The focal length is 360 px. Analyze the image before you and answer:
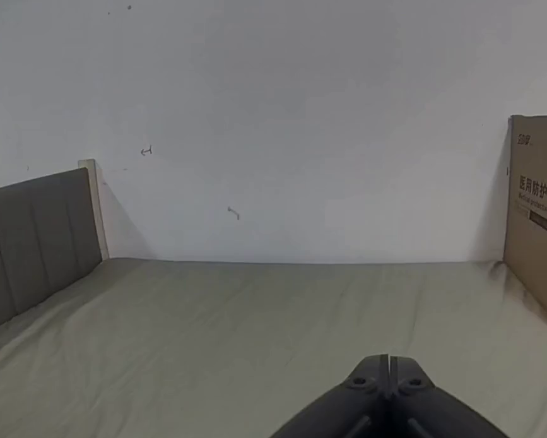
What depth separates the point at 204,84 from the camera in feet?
3.799

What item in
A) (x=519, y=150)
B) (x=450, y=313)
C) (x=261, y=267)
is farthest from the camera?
(x=261, y=267)

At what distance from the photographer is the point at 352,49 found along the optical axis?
100.8 cm

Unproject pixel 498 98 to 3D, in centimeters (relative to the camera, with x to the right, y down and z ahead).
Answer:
(67.7, -38.6, 91.5)

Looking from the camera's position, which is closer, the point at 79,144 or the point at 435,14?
the point at 435,14

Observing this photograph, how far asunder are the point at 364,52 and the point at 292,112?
293mm

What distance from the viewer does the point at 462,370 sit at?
0.550m

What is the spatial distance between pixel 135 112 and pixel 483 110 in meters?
1.196

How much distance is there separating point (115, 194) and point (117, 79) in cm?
42.4

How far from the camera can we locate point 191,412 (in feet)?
1.798

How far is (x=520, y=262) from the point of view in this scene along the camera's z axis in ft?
2.863

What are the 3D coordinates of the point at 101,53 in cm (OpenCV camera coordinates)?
(-70.5, -60.9, 123.5)

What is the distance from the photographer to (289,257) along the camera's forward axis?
1.223 meters

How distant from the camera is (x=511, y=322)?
66.4 cm

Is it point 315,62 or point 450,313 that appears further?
point 315,62

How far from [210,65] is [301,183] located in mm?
502

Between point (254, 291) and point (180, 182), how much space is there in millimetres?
498

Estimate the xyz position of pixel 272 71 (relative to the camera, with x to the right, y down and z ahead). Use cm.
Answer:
(-2.1, -46.4, 108.8)

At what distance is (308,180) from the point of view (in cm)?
114.2

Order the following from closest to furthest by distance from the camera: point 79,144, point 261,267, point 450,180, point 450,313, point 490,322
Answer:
point 490,322
point 450,313
point 450,180
point 261,267
point 79,144

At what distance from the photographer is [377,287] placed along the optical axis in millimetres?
942

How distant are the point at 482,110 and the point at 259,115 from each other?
2.330 feet

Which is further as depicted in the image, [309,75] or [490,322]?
[309,75]
